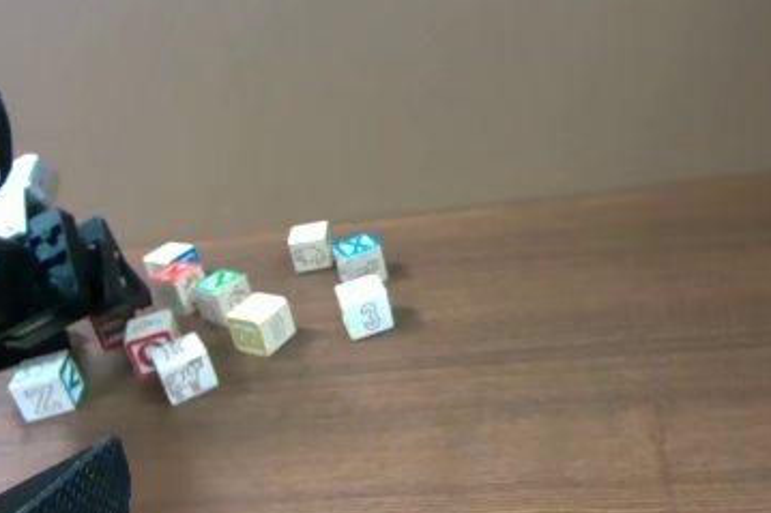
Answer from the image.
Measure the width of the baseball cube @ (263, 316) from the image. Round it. around 4 centimeters
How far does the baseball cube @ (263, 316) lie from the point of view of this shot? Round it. around 46 centimeters
